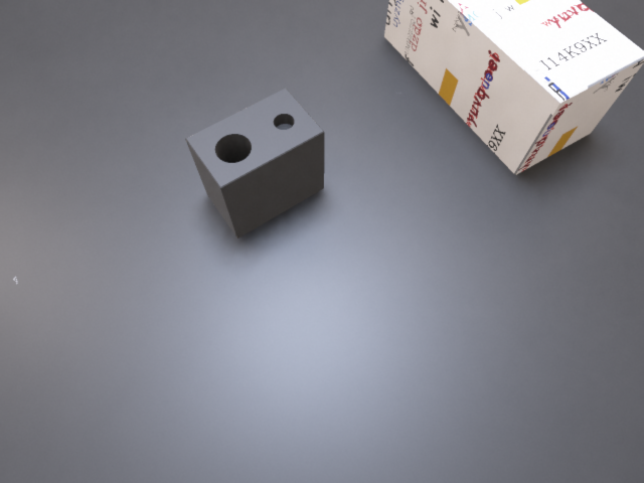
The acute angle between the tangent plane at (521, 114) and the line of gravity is 0°.
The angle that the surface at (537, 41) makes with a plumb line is 90°.
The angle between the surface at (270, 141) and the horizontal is 0°.
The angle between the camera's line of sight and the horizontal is 63°.
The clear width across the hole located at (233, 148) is 2 cm.
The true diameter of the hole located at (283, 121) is 1 cm.
